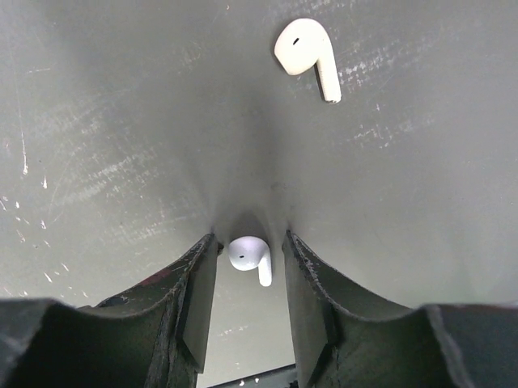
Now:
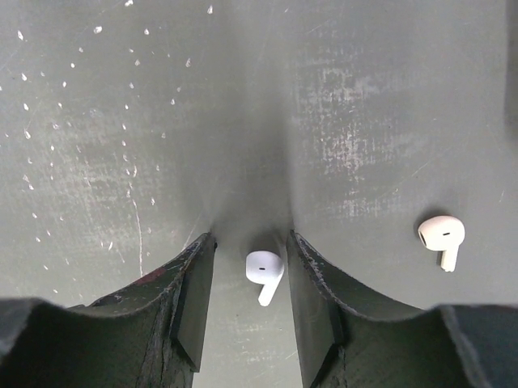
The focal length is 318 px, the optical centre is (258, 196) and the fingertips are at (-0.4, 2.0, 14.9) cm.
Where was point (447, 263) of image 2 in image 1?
[329, 92]
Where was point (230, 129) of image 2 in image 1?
out of view
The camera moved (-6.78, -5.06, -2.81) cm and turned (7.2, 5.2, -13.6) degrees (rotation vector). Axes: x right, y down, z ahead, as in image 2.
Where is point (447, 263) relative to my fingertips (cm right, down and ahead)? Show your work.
Match in image 1: (329, 92)
Lens distortion: small
Corrected for the turn = (329, 92) rotated by (-7.2, -5.2, 13.6) degrees = (315, 151)
Parallax in x = 315 - 447 = -132 px
Pixels from centre = 315 - 258 = 57 px
Depth = (focal length × move right - pixels from centre × move ahead) / parallax = (318 × (-6.78) - 57 × (-2.81)) / (-132) = (-2156.04 - (-160.17)) / (-132) = -1995.87 / (-132) = 15.1 cm
Right of the camera = (x - centre x) × depth / focal length = (447 - 258) × 15.1 / 318 = 9.0 cm
Down from the camera = (y - centre y) × depth / focal length = (263 - 196) × 15.1 / 318 = 3.2 cm
Offset = (right, down, depth) - fingertips = (9.0, 3.2, 15.1) - (-0.4, 2.0, 14.9) = (9.4, 1.2, 0.2) cm
Between the fingers? no
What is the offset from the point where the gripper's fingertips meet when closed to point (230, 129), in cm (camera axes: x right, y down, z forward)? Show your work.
Match in image 1: out of view, so can't triangulate
Depth ≈ 13.4 cm
Right of the camera = (x - centre x) × depth / focal length = (230 - 258) × 13.4 / 318 = -1.2 cm
Down from the camera = (y - centre y) × depth / focal length = (129 - 196) × 13.4 / 318 = -2.8 cm
Offset = (right, down, depth) - fingertips = (-1.2, -2.8, 13.4) - (-0.4, 2.0, 14.9) = (-0.8, -4.8, -1.5) cm
Between the fingers? no
